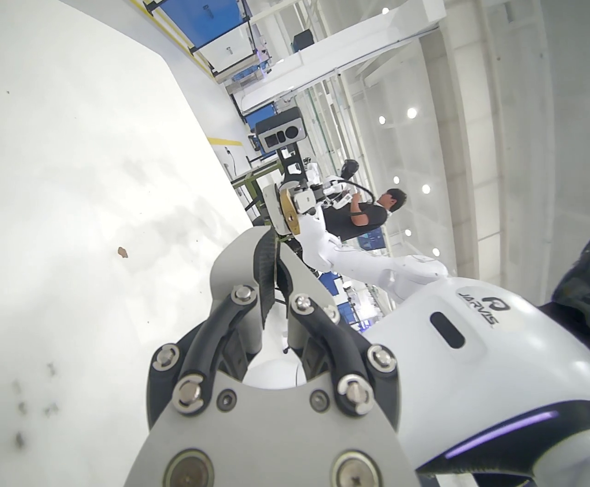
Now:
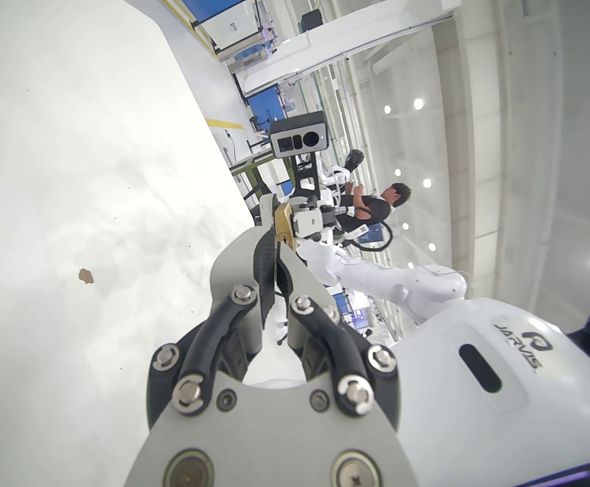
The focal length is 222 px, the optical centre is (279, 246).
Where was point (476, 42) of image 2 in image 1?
[463, 50]
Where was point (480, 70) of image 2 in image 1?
[468, 77]
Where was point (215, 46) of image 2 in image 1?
[213, 69]
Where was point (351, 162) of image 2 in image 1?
[347, 171]
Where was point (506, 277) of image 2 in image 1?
[512, 278]
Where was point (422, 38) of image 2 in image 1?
[411, 50]
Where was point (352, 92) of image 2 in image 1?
[346, 106]
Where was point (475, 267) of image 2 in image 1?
[480, 269]
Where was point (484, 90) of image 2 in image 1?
[474, 95]
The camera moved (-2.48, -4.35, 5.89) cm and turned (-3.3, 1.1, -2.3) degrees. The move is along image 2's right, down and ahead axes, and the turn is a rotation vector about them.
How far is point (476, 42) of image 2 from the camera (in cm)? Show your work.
Match in image 1: (463, 50)
Lens distortion: too large to triangulate
Depth ≈ 238.8 cm
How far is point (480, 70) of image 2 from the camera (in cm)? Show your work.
Match in image 1: (468, 77)
Lens distortion: too large to triangulate
Depth ≈ 252.3 cm
